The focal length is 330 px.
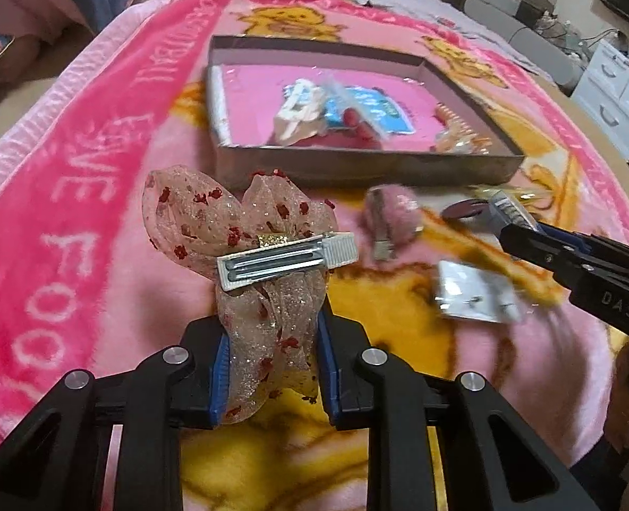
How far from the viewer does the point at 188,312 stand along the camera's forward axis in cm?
16.2

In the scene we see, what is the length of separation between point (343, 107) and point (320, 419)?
227 millimetres

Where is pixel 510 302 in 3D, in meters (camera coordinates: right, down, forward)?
(0.134, 0.035, 0.192)

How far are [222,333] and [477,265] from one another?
0.200m

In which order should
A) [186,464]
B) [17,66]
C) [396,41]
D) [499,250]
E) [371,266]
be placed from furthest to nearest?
[396,41], [17,66], [499,250], [371,266], [186,464]

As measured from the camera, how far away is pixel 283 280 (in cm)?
10.0

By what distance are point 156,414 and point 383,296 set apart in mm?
154

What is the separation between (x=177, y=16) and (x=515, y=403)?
643 mm

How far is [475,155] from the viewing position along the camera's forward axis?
248 millimetres

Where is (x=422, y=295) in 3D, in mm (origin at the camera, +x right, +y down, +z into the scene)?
(68, 26, 199)

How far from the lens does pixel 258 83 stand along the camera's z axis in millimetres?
314

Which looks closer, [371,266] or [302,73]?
[371,266]

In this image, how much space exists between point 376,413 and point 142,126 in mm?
281

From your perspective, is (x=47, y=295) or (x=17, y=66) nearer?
(x=47, y=295)

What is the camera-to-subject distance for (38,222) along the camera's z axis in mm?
162

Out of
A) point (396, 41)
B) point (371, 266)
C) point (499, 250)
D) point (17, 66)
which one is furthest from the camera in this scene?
point (396, 41)

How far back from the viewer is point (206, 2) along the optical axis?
450mm

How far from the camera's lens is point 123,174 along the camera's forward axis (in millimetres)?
204

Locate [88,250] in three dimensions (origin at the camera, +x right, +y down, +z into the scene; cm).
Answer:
(-13.5, 0.1, 16.4)

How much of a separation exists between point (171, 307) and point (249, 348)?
0.085m

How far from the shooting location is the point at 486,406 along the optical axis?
65 mm

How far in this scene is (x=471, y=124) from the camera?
34.6cm

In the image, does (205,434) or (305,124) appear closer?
(205,434)
